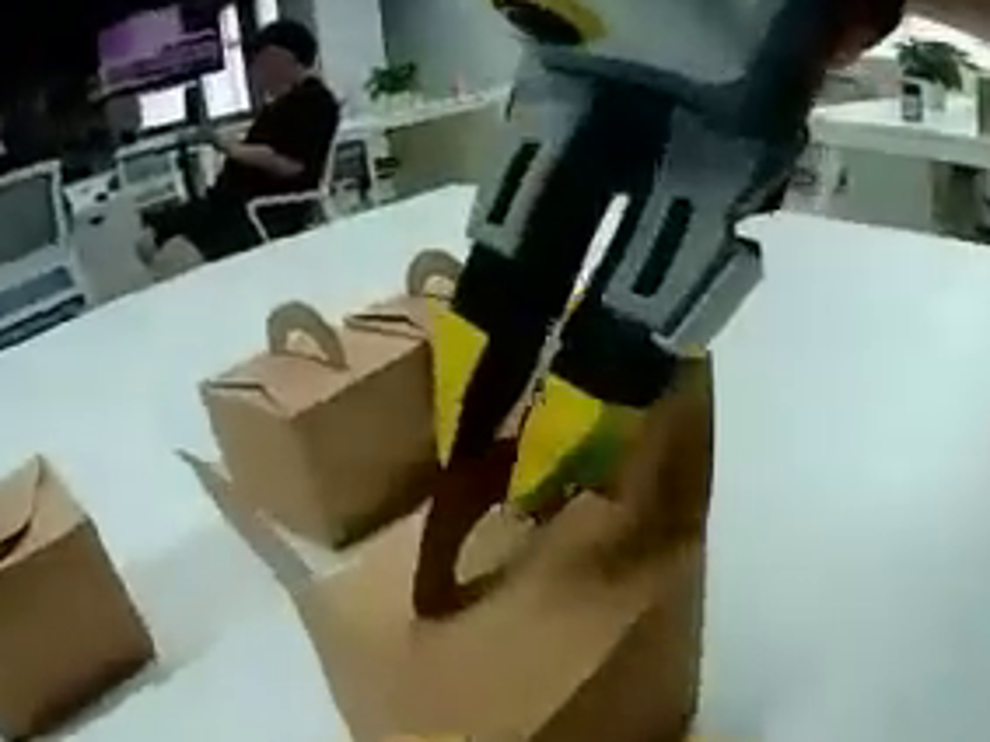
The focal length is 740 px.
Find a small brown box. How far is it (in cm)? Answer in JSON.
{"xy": [323, 421], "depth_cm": 35.8}
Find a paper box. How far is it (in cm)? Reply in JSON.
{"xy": [26, 610], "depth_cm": 25.4}
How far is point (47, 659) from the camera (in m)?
0.26
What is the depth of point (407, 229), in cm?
106.4
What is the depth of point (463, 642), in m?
0.20
